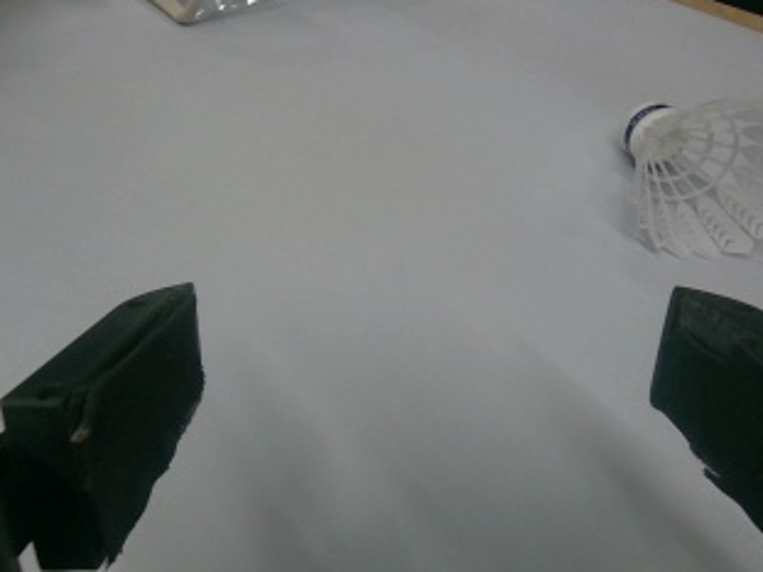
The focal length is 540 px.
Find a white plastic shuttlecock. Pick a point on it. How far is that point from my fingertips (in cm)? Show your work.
Where the fingertips would meet: at (414, 313), depth ≈ 11.2 cm
White plastic shuttlecock: at (742, 143), depth ≈ 20.3 cm
Forward = object depth − fingertip depth = 20.3 − 11.2 = 9.1 cm
Right of the fingertips ≈ 13.3 cm
Down from the fingertips ≈ -5.9 cm
Total distance = √(forward² + right² + down²) = √(9.1² + 13.3² + (-5.9)²) = 17.2 cm
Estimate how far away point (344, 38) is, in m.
0.326
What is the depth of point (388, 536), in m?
0.133
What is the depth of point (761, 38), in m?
0.351
